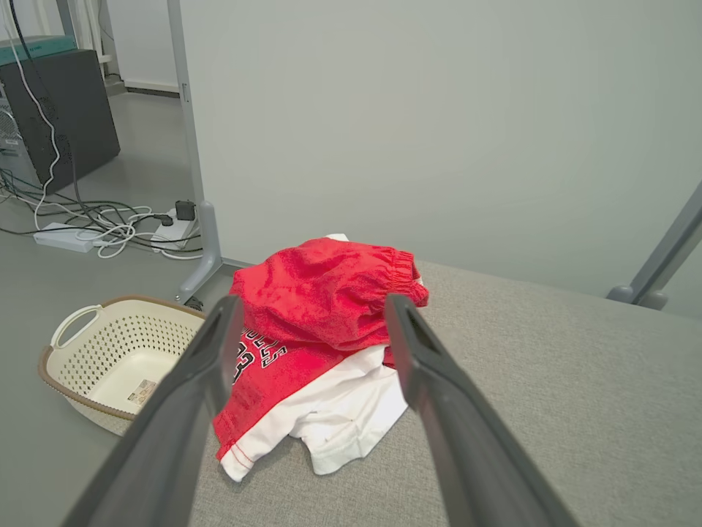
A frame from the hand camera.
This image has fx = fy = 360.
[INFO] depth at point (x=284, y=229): 87 cm.
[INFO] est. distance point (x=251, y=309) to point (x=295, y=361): 6 cm.
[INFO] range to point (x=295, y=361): 30 cm.
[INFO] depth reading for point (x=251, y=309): 32 cm.
